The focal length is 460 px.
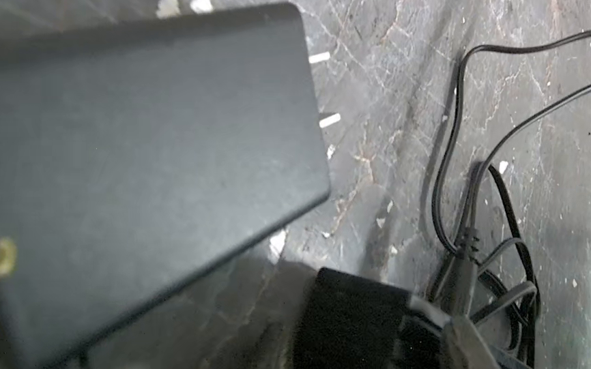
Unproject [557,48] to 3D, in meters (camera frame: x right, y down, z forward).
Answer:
(0.153, -0.073, 0.239)

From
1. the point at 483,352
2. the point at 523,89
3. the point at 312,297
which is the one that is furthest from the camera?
the point at 523,89

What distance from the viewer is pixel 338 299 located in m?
0.106

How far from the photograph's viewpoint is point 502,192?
186 mm

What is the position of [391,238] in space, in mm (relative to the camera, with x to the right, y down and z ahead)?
(29, 14, 138)

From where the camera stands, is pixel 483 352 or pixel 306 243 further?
pixel 306 243

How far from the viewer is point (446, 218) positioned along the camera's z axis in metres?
0.159

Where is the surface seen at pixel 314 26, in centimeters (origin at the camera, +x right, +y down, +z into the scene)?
(0.5, -3.8, 11.5)

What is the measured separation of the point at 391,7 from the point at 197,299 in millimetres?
94

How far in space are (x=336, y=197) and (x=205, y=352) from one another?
0.044 m

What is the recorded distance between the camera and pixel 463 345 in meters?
0.088

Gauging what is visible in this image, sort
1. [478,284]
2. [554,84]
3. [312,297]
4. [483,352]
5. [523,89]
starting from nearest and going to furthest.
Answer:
[483,352], [312,297], [478,284], [523,89], [554,84]

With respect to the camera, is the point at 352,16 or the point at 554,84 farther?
the point at 554,84

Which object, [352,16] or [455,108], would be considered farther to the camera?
[455,108]

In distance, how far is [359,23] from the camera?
4.96 inches

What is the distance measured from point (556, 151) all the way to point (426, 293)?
13.8 centimetres

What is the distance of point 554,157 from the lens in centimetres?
23.1

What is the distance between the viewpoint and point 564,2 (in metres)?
0.249

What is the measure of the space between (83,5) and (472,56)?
141 mm

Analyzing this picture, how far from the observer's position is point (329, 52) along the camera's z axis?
118mm

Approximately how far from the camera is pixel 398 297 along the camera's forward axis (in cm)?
9.8

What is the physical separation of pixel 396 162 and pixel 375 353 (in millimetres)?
58

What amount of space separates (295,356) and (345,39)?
7.4 cm
